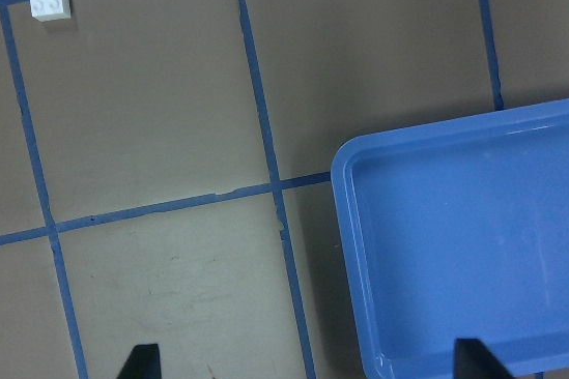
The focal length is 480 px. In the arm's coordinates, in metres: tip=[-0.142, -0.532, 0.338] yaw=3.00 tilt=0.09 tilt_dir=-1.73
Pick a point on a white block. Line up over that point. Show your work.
White block: at (50, 2)
Where the gripper would land: (280, 227)
Gap right in the picture ≈ -0.222 m
Gap up in the picture ≈ 0.230 m
Picture right, in the arm's axes = (cos(yaw), sin(yaw)) = (cos(3.00), sin(3.00)) = (-0.990, 0.141)
Picture up, in the arm's axes = (-sin(yaw), cos(yaw)) = (-0.141, -0.990)
Move = gap right * picture right + gap up * picture up = -0.222 * (-0.990, 0.141) + 0.230 * (-0.141, -0.990) = (0.187, -0.259) m
New position = tip + move = (-0.142, -0.532) + (0.187, -0.259) = (0.045, -0.791) m
Length of the move = sqrt(0.187^2 + (-0.259)^2) = 0.319 m
Lined up already (within 0.02 m)? 0.319 >= 0.02, so no
